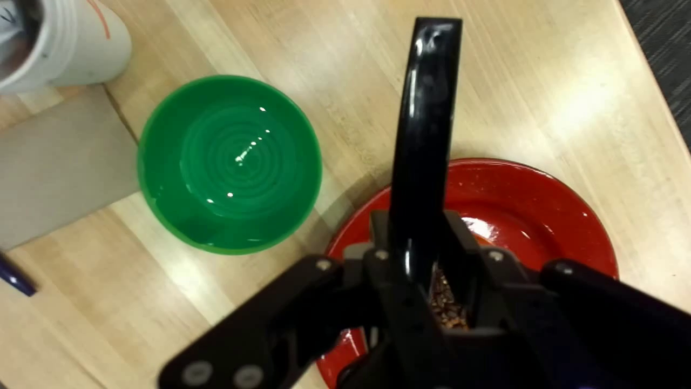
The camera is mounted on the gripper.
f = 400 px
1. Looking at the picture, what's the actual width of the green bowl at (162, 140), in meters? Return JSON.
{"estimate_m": 0.119}
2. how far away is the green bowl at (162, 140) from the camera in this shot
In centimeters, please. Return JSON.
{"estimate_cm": 27.0}
